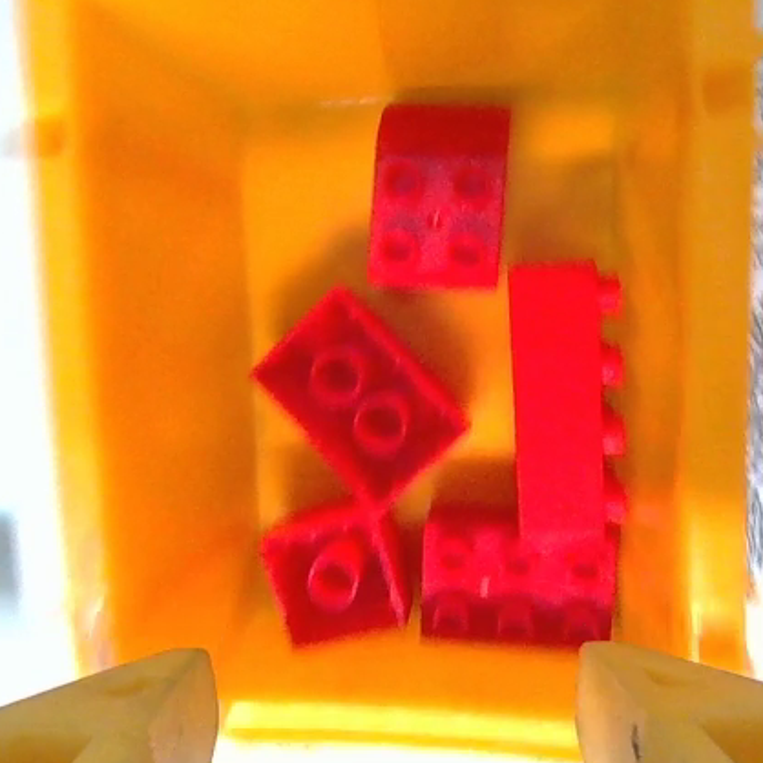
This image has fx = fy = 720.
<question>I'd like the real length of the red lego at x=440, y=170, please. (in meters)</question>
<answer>0.044m</answer>
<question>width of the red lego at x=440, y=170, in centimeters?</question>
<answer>3.1cm</answer>
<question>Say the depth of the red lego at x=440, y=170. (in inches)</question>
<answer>6.6in</answer>
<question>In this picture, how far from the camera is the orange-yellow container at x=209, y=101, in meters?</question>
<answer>0.172m</answer>
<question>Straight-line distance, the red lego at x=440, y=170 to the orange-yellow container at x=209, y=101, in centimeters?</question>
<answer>5.9cm</answer>
